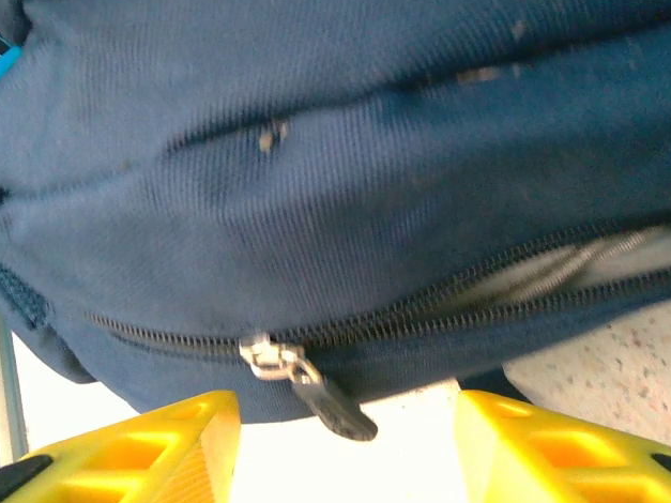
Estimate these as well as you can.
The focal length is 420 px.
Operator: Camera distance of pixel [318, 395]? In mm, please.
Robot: 115 mm
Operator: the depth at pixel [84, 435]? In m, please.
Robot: 0.070 m
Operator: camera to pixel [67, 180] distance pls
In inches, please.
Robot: 4.5 in
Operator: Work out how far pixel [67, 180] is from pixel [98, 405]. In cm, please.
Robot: 19.4 cm
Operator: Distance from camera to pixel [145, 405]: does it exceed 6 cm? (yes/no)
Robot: Yes
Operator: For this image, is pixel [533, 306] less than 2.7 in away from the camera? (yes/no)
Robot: No
